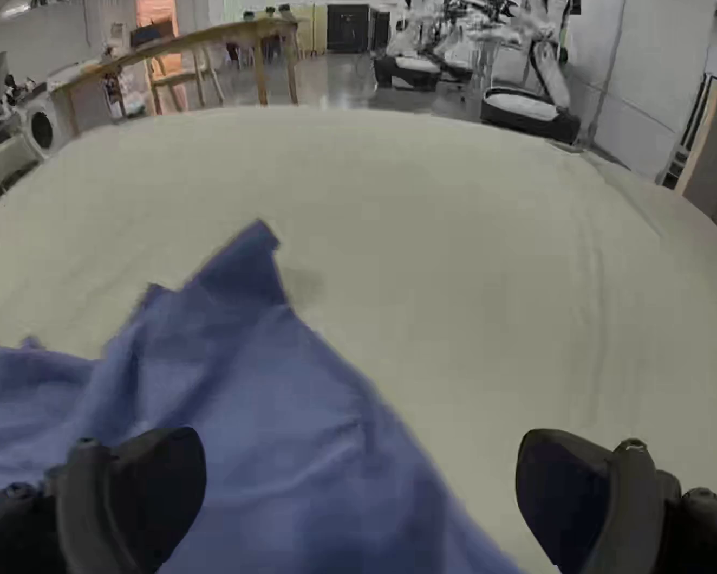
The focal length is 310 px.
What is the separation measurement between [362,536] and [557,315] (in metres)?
0.202

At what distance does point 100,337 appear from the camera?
6.65 inches

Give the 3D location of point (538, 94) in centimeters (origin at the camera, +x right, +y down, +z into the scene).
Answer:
(120.8, -130.4, 158.3)

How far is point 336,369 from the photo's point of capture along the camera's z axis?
0.171 metres

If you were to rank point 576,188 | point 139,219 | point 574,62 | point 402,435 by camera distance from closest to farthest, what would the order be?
point 402,435, point 139,219, point 576,188, point 574,62

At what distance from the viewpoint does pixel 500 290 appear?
0.220 m

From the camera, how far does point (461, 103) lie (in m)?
2.321

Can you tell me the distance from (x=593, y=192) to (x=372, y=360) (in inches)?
17.64

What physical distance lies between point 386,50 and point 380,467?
3526 millimetres

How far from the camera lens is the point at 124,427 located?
0.438ft

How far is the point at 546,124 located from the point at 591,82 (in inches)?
50.01

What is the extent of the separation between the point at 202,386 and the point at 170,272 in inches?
4.23

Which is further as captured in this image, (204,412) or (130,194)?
(130,194)

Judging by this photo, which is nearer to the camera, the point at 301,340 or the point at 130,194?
the point at 301,340

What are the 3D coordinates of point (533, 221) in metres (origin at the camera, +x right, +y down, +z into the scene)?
(0.187, -0.070, 0.290)

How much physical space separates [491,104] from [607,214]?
1.817 meters

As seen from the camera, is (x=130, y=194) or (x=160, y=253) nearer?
(x=160, y=253)

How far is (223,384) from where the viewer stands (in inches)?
6.40

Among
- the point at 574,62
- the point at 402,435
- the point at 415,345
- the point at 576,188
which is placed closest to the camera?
the point at 402,435

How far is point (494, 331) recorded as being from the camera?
0.637ft

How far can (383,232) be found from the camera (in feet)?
0.848

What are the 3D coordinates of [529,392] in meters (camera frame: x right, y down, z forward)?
(0.106, 0.065, 0.164)

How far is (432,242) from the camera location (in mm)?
254
